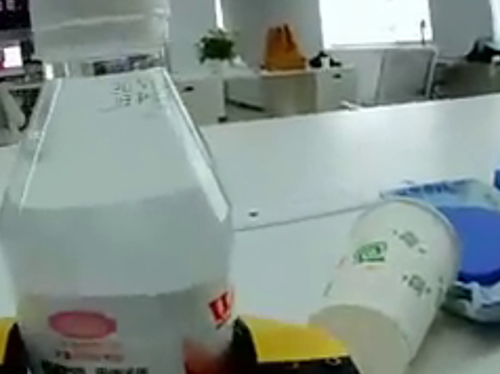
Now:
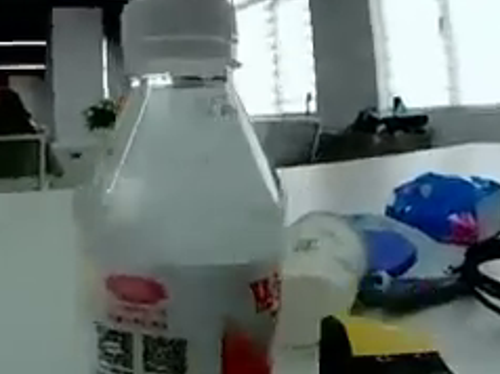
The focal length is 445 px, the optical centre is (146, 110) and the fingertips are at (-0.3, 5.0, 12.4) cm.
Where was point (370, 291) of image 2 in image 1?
[457, 306]
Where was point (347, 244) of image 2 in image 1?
[420, 251]
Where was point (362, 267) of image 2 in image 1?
[446, 278]
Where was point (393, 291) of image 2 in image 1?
[484, 313]
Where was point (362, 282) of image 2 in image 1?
[446, 298]
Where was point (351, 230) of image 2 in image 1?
[440, 218]
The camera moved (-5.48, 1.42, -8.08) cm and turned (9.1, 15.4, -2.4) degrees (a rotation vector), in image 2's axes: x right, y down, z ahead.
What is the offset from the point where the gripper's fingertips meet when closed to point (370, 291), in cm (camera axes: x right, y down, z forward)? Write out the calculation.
In image 1: (457, 306)
Lens distortion: too large to triangulate
Estimated depth: about 29.5 cm
Right of the camera: about 17.6 cm
Down from the camera: about 14.1 cm
From the fingertips = (right, down, depth) - fingertips = (17.6, 14.1, 29.5) - (-0.3, 5.0, 12.4) = (17.9, 9.1, 17.1) cm
Between the fingers? no
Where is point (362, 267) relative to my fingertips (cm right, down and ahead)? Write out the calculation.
In image 1: (446, 278)
Lens distortion: too large to triangulate
Estimated depth: about 28.1 cm
Right of the camera: about 15.7 cm
Down from the camera: about 11.4 cm
From the fingertips = (right, down, depth) - fingertips = (15.7, 11.4, 28.1) - (-0.3, 5.0, 12.4) = (16.0, 6.4, 15.7) cm
Between the fingers? no
